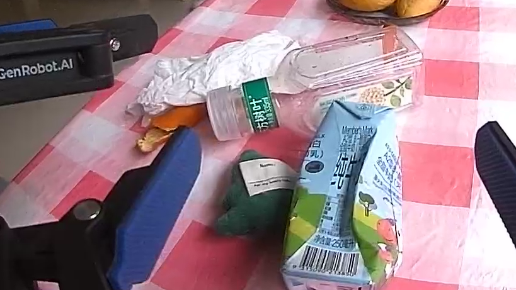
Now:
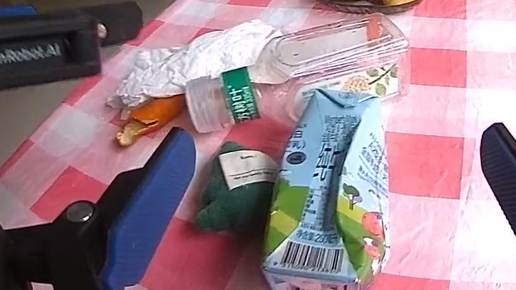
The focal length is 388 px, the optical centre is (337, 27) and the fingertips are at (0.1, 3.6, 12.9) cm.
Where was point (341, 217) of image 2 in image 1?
[356, 223]
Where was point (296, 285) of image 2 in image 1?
[313, 287]
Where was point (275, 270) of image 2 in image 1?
[293, 272]
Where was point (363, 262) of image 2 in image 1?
[377, 265]
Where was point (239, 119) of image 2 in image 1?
[258, 128]
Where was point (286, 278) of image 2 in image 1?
[303, 281]
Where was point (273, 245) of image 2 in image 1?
[292, 249]
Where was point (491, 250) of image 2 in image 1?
[498, 257]
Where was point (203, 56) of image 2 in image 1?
[223, 66]
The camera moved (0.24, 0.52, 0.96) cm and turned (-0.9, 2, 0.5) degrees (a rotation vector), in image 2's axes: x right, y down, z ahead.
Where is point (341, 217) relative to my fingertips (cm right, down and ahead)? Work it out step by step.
Same point in image 1: (356, 223)
Lens distortion: too large to triangulate
Depth by eye ≈ 16.3 cm
Right of the camera ≈ 0.2 cm
Down from the camera ≈ 8.8 cm
From the fingertips = (right, down, depth) − fingertips = (0.2, 8.8, 16.3) − (0.1, 3.6, 12.9) = (0.1, 5.2, 3.4) cm
If I closed now, would that point be between the fingertips? no
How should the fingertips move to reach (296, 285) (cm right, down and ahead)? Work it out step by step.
Same point in image 1: (313, 287)
Lens distortion: too large to triangulate
Depth by eye ≈ 14.1 cm
Right of the camera ≈ -1.8 cm
Down from the camera ≈ 11.3 cm
From the fingertips = (right, down, depth) − fingertips = (-1.8, 11.3, 14.1) − (0.1, 3.6, 12.9) = (-1.9, 7.7, 1.2) cm
If I closed now, would that point be between the fingertips? no
